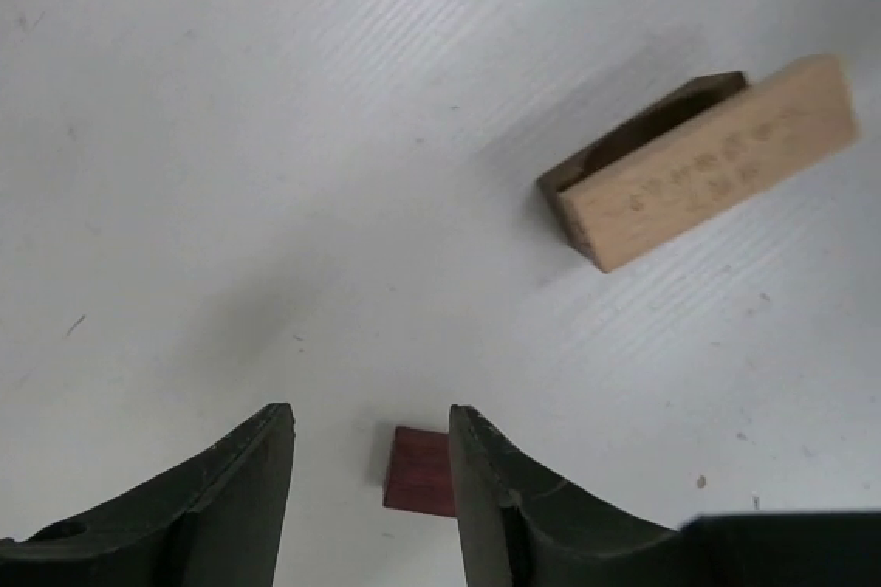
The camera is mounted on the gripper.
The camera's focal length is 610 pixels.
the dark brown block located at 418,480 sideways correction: 17 mm to the right
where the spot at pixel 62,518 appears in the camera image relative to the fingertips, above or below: below
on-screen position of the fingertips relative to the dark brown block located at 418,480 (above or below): above
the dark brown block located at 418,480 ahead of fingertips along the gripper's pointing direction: 25 mm
